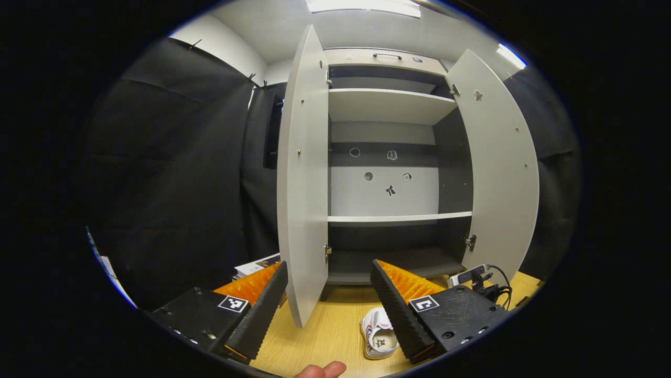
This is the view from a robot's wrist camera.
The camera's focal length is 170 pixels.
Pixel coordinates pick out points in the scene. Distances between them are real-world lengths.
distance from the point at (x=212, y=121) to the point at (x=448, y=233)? approx. 121.2 centimetres
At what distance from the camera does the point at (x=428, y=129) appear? approx. 63.4 centimetres
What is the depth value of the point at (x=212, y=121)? approx. 61.5 centimetres
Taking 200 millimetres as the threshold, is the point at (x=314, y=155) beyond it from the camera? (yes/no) yes
